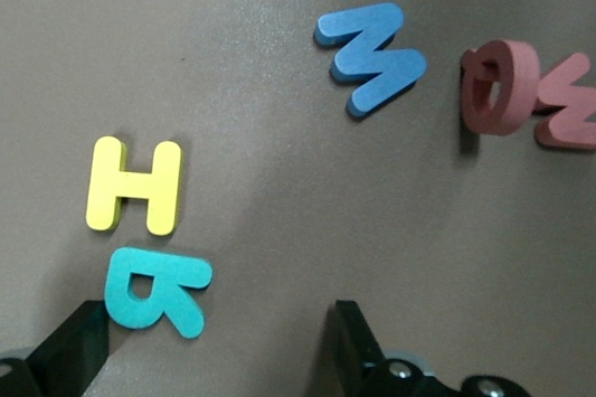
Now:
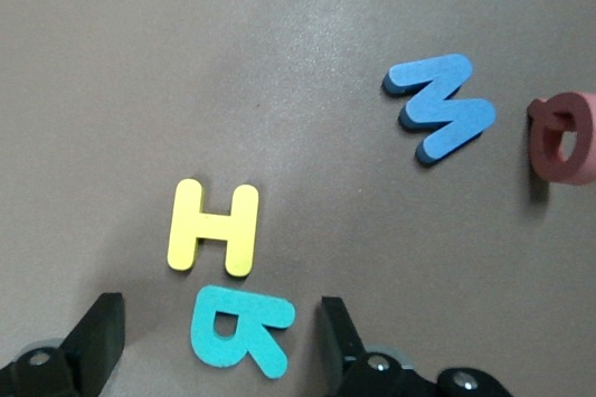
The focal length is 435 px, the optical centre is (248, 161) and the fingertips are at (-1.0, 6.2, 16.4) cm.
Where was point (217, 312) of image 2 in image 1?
[131, 274]
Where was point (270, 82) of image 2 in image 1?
[196, 34]
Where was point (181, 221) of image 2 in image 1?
[100, 181]
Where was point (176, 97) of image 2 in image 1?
[96, 51]
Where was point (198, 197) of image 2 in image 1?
[118, 155]
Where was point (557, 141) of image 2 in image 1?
[486, 92]
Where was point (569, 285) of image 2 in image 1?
[494, 236]
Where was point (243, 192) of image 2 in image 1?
[164, 149]
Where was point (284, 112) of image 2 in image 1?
[211, 65]
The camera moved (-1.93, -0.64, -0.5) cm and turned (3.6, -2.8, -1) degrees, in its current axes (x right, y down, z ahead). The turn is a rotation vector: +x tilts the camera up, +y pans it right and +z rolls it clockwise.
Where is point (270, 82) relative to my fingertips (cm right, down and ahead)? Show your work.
Same point in image 1: (196, 34)
Lens distortion: small
With the camera's turn undone = (196, 34) rotated by (-3.6, 2.8, 1) degrees = (220, 63)
Parallax in x = 220 - 270 = -50 px
Pixels from centre = 220 - 248 = -28 px
Depth = (focal length * move right - pixels from centre * move ahead) / parallax = (435 * (-1.93) - (-28) * (-0.5)) / (-50) = (-839.55 - 14) / (-50) = -853.55 / (-50) = 17.1 cm
Right of the camera = (x - centre x) * depth / focal length = (270 - 248) * 17.1 / 435 = 0.9 cm
Down from the camera = (y - centre y) * depth / focal length = (82 - 161) * 17.1 / 435 = -3.1 cm
From the fingertips = (right, down, depth) - fingertips = (0.9, -3.1, 17.1) - (-1.0, 6.2, 16.4) = (1.9, -9.3, 0.7) cm
Would closing now pinch that exact spot? no
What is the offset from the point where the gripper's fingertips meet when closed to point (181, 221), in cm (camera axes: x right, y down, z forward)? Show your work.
Same point in image 1: (100, 181)
Lens distortion: small
With the camera's turn undone = (100, 181) rotated by (-3.6, 2.8, 1) degrees = (122, 206)
Parallax in x = 122 - 181 = -59 px
Pixels from centre = 122 - 248 = -126 px
Depth = (focal length * move right - pixels from centre * move ahead) / parallax = (435 * (-1.93) - (-126) * (-0.5)) / (-59) = (-839.55 - 63) / (-59) = -902.55 / (-59) = 15.3 cm
Right of the camera = (x - centre x) * depth / focal length = (181 - 248) * 15.3 / 435 = -2.4 cm
Down from the camera = (y - centre y) * depth / focal length = (221 - 161) * 15.3 / 435 = 2.1 cm
From the fingertips = (right, down, depth) - fingertips = (-2.4, 2.1, 15.3) - (-1.0, 6.2, 16.4) = (-1.4, -4.1, -1.1) cm
Would closing now pinch that exact spot? no
